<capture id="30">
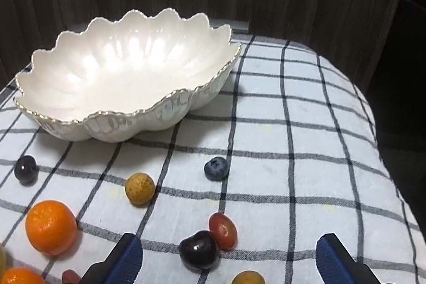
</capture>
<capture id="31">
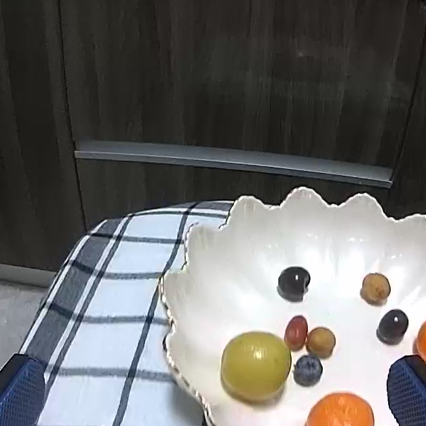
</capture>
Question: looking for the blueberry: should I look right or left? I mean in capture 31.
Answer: right

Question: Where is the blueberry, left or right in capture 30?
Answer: left

